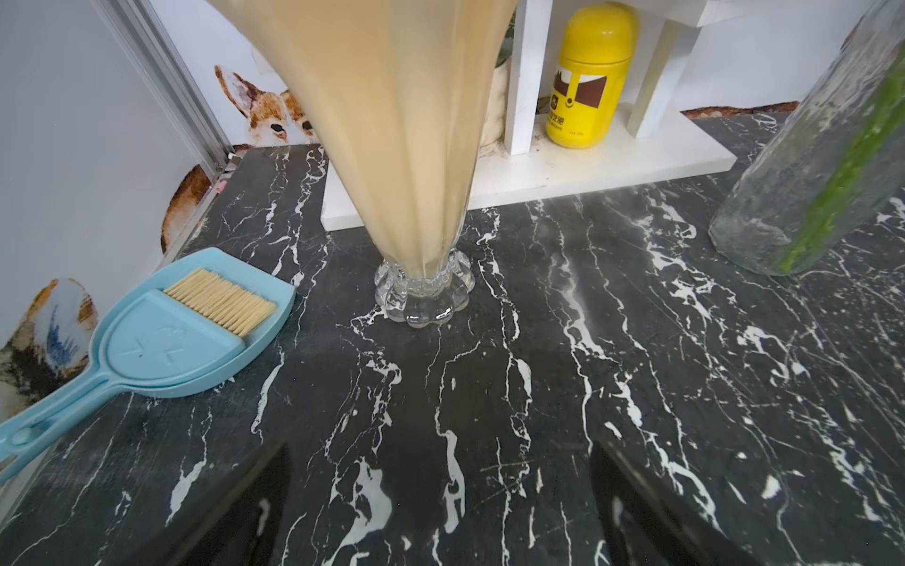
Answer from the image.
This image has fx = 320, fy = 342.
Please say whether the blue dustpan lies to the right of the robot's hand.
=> No
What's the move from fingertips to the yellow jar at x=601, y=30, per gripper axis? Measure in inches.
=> Looks like 5.9 inches right, 5.8 inches up and 11.9 inches forward.
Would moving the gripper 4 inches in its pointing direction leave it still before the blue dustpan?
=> Yes
